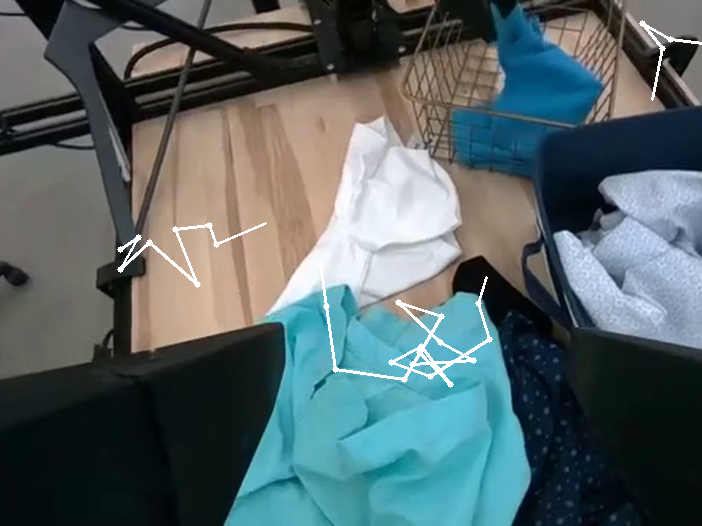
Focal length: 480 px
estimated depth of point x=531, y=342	40.0 cm
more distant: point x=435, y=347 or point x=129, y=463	point x=435, y=347
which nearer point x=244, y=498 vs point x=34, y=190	point x=244, y=498
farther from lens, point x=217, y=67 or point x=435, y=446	point x=217, y=67
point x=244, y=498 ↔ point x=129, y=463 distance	39.4 cm
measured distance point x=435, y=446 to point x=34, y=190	195.3 cm
